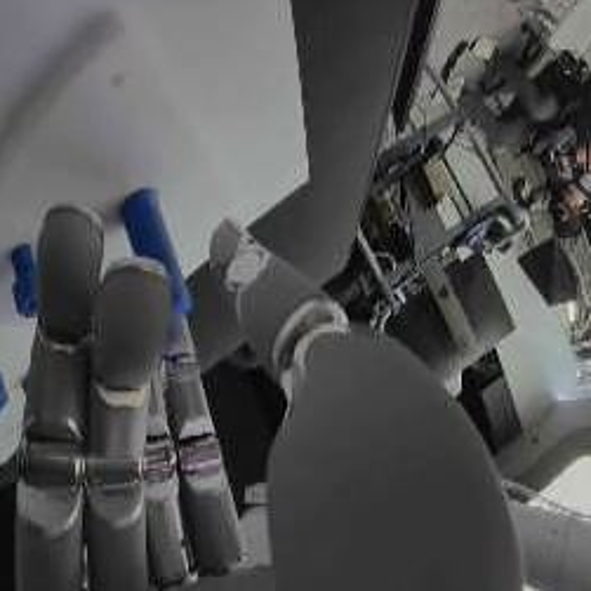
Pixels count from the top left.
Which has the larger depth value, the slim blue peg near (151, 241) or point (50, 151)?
It's the slim blue peg near (151, 241).
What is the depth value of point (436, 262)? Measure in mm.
The depth is 1269 mm.
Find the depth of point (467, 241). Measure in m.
Estimated at 1.297 m.
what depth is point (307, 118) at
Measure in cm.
17.1 cm.
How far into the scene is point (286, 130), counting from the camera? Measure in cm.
Roughly 16.1 cm.
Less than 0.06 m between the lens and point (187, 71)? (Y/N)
N
